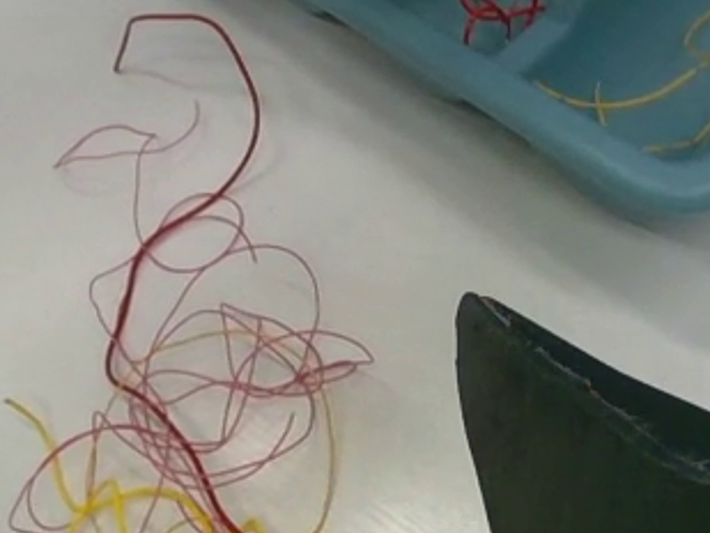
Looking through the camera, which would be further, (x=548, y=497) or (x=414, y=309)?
(x=414, y=309)

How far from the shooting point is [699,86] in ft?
1.510

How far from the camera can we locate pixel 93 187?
547mm

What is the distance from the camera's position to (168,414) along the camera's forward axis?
1.480 feet

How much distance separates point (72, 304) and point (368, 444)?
195 millimetres

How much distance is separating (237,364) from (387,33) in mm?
177

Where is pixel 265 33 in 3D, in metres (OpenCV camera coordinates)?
(-0.058, -0.151, 0.579)

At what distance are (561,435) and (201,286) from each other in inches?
15.52

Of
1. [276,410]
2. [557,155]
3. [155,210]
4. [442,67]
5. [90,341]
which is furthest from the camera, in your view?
[155,210]

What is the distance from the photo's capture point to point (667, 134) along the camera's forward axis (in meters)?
0.452

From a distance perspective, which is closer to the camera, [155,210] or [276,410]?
[276,410]

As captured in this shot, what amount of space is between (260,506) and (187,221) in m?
0.174

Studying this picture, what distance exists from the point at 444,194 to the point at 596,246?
80 millimetres

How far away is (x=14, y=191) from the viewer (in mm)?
563

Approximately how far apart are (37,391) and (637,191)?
317 millimetres

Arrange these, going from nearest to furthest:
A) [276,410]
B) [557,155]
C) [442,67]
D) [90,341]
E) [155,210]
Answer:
[557,155] < [442,67] < [276,410] < [90,341] < [155,210]

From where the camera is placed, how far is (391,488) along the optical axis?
1.331 ft

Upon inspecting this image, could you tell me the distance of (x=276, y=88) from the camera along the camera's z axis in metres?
0.551

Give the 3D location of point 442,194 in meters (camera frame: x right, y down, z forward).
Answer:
(0.044, -0.038, 0.479)

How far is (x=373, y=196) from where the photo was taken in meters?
0.489

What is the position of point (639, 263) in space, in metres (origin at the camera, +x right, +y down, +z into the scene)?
(0.127, -0.002, 0.432)

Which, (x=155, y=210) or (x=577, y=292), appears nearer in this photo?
(x=577, y=292)

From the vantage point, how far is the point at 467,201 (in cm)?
47.4
